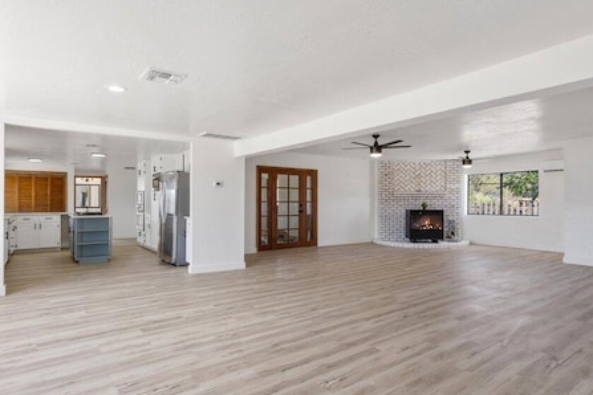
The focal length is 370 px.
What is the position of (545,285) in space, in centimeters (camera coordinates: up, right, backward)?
(-131, 367, -558)

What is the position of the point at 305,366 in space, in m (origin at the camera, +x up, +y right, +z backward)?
(-1.30, 0.06, -2.82)

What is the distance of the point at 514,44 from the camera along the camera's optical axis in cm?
267

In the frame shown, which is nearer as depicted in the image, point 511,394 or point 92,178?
point 511,394

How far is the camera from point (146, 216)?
30.9ft

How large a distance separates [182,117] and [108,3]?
2.87 m

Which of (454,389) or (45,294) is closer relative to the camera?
(454,389)

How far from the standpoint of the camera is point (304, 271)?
21.9ft

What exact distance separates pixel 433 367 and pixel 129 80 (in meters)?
3.59

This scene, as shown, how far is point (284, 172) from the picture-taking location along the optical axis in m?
9.61

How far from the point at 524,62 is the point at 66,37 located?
3.36m

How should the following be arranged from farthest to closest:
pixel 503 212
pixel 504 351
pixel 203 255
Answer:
pixel 503 212 > pixel 203 255 > pixel 504 351

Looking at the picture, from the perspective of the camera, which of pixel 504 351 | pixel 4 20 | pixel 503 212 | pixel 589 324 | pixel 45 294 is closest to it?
pixel 4 20

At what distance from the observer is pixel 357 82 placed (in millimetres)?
3532

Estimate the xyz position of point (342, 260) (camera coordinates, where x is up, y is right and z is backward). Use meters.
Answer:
(-1.35, 0.97, -7.89)

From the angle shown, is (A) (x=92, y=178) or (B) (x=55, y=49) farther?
(A) (x=92, y=178)

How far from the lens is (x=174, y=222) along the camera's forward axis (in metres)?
6.98

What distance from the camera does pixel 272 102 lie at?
13.8 feet

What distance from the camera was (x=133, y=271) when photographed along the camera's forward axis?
6.51m

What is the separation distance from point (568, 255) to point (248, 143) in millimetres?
6686

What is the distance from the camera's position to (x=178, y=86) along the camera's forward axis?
359cm

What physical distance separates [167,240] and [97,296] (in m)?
2.49

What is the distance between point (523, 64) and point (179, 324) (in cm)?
384
